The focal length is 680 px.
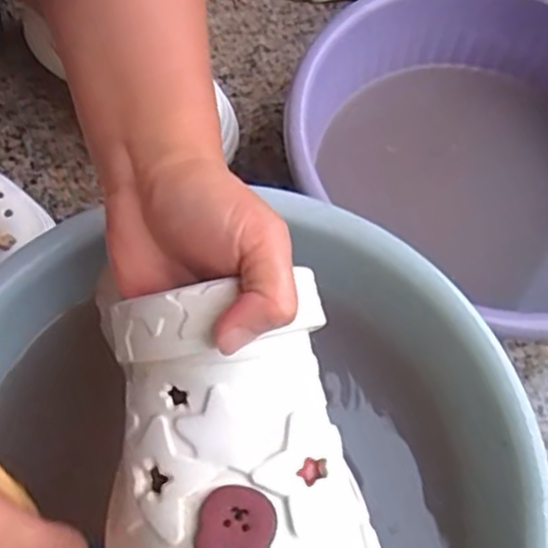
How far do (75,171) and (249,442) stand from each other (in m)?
0.363

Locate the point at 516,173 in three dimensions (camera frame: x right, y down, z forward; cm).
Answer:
(22.0, -9.2, 61.3)

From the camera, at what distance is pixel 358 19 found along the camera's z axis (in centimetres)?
51.5

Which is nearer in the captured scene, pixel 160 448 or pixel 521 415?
pixel 160 448

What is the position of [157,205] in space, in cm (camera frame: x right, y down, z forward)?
(-4.7, -2.8, 27.1)

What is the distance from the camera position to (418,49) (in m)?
0.575

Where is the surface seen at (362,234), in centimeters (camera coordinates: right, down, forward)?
(5.5, -2.5, 42.0)

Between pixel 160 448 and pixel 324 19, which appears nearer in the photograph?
pixel 160 448

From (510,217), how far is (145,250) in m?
0.442

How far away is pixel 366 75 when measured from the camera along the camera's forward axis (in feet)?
1.839

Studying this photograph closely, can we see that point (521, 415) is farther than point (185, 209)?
Yes

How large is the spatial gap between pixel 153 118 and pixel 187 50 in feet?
0.120

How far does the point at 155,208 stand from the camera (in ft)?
0.891

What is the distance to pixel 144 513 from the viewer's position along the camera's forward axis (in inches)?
11.11

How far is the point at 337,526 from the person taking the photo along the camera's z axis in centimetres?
27.5

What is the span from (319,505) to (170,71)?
0.189 meters

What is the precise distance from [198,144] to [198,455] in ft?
0.416

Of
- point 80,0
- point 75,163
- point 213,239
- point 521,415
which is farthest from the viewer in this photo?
point 75,163

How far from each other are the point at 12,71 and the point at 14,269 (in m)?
0.288

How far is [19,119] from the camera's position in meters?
0.583

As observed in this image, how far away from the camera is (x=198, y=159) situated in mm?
272

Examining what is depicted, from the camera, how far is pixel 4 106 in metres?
0.588

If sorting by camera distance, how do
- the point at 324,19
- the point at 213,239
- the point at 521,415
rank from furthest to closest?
the point at 324,19 → the point at 521,415 → the point at 213,239
